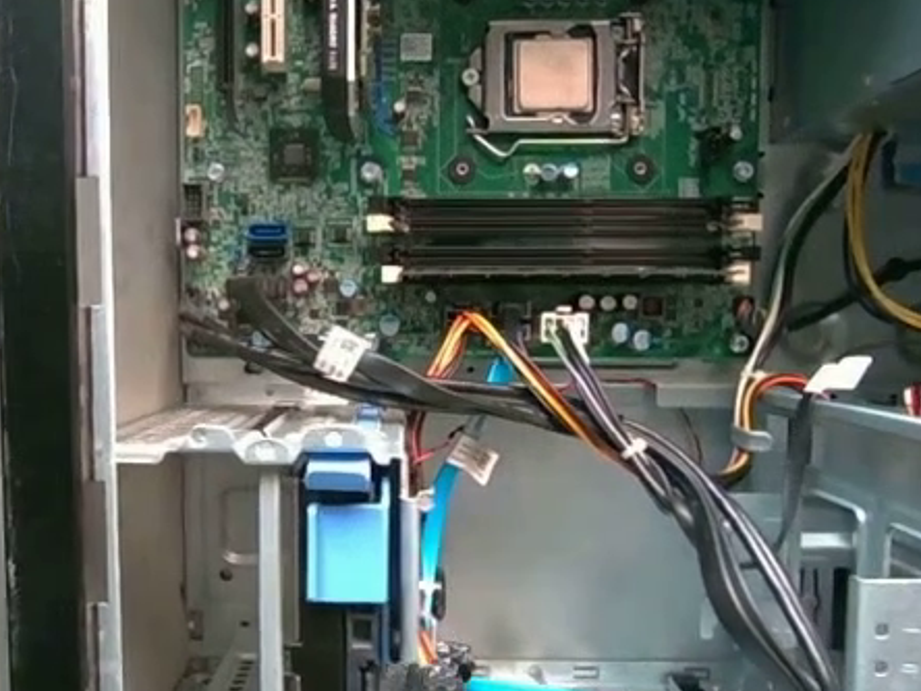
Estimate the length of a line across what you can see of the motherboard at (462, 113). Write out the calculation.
True size ≈ 24.2 cm
Edges: (186, 112), (760, 115)
Size in pixels = √((760 − 186)² + (115 − 112)²) = 574 px
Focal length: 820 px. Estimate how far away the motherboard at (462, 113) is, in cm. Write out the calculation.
Depth = focal length × true size ÷ size in pixels = 820 × 24.2 ÷ 574 = 34.6 cm
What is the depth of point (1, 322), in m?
0.20
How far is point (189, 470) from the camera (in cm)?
37.3
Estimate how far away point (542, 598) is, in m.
0.38
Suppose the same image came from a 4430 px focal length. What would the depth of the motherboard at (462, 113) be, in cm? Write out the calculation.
Depth = focal length × true size ÷ size in pixels = 4430 × 24.2 ÷ 574 = 186.8 cm
